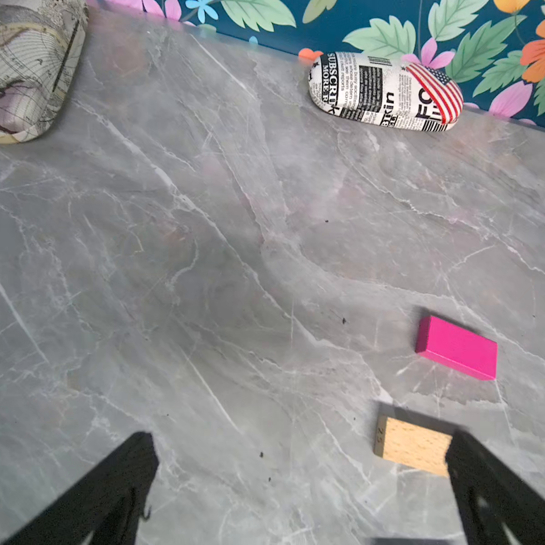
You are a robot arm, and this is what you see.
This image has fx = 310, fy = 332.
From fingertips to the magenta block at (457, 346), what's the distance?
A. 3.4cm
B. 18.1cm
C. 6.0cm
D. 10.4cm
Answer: B. 18.1cm
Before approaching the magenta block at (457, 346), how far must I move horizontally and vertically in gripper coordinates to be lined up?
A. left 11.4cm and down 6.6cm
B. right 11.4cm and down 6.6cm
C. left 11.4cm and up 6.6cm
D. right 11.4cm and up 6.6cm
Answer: B. right 11.4cm and down 6.6cm
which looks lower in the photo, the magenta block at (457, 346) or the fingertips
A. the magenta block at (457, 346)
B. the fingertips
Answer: B. the fingertips
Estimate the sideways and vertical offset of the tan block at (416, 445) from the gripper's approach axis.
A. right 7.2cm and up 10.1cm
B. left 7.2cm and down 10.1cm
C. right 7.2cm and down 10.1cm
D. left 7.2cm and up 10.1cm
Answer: C. right 7.2cm and down 10.1cm
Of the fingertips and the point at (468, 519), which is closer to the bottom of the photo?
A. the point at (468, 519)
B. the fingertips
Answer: A. the point at (468, 519)
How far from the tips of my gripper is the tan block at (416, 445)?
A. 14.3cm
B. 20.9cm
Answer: A. 14.3cm
